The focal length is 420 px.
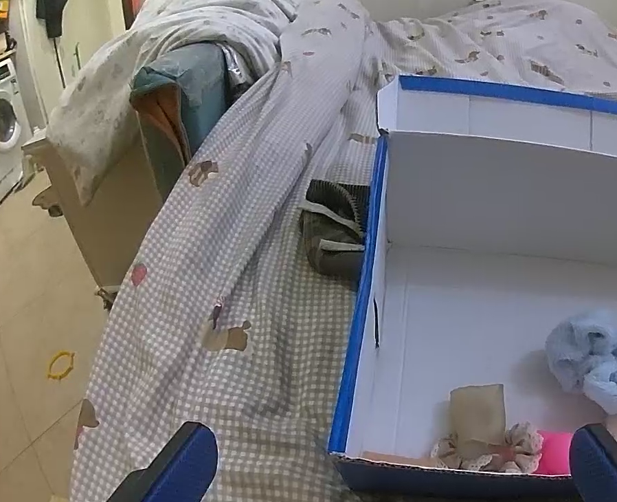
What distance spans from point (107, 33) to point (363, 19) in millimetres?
3051

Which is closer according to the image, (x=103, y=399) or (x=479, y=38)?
(x=103, y=399)

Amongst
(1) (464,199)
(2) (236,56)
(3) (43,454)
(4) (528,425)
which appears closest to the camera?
(4) (528,425)

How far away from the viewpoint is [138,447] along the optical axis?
0.295 meters

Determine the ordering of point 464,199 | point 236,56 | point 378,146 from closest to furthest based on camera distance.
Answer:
point 378,146, point 464,199, point 236,56

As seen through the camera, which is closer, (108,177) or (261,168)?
(261,168)

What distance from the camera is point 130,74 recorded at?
0.658 m

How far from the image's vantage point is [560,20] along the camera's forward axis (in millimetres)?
1054

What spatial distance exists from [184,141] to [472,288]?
390 mm

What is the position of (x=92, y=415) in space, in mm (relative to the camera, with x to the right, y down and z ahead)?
(-199, 135, 321)

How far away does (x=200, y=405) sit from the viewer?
31.1 centimetres

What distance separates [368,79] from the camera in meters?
0.917

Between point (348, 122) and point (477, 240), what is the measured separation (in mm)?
443

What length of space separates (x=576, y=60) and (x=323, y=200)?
3.425 ft

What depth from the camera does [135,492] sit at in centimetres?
7.6

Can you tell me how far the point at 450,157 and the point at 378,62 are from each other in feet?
2.607

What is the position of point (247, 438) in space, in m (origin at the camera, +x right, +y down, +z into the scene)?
(-0.049, 0.133, 0.284)

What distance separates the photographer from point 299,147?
1.846 feet

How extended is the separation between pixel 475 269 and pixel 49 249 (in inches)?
68.93

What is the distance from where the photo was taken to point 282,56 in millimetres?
715

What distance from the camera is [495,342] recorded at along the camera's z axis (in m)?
0.304

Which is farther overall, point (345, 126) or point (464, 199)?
point (345, 126)

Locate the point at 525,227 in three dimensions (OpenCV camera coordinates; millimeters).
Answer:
(184, -24, 328)
